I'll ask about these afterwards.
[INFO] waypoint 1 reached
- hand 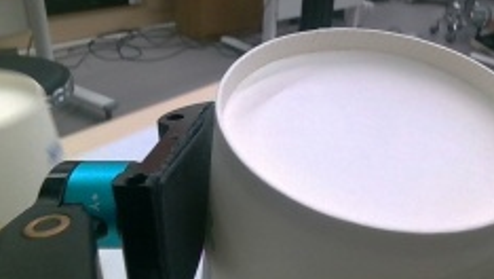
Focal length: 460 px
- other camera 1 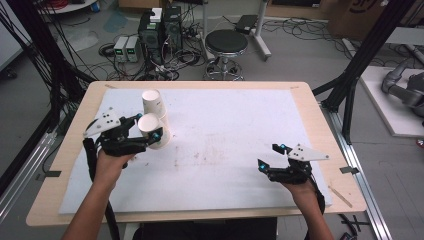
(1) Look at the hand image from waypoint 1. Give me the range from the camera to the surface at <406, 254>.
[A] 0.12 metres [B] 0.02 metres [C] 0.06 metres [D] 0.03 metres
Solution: C
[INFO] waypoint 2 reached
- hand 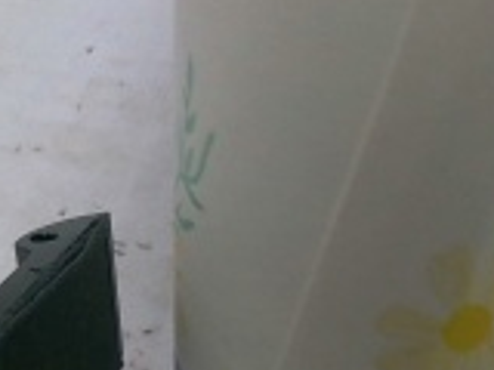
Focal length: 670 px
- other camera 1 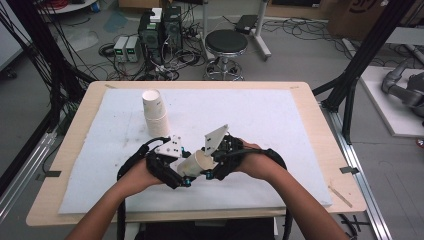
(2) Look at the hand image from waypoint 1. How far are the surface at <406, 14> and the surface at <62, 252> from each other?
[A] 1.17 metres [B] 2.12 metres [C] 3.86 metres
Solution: C
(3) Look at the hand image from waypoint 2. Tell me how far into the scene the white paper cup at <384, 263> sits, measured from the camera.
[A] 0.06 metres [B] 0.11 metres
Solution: A
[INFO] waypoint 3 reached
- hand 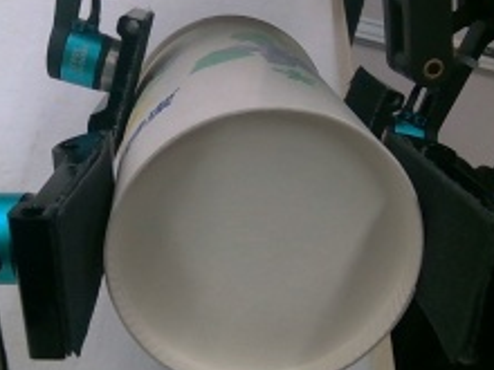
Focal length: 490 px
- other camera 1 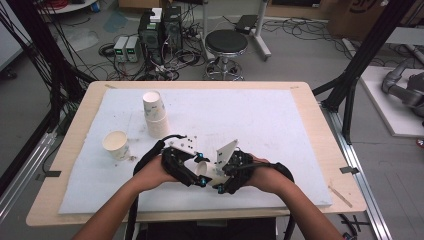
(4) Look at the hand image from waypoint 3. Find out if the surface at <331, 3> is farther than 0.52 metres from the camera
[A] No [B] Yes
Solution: A
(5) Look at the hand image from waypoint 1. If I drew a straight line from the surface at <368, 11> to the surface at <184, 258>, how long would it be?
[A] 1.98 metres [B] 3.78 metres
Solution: B
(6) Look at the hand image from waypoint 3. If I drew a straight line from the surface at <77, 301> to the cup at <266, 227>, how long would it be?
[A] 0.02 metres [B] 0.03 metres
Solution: B
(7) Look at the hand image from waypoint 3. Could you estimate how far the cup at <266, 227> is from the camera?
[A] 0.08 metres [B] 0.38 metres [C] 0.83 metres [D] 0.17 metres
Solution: A
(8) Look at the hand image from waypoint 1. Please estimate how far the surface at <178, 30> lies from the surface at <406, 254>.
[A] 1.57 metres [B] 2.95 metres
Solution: B
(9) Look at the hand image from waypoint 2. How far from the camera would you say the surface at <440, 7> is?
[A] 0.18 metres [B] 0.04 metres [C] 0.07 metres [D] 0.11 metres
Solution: C
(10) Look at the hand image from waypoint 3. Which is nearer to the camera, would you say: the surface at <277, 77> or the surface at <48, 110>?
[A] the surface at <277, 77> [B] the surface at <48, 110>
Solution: A
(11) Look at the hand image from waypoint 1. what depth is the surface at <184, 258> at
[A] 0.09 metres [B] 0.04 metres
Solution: A
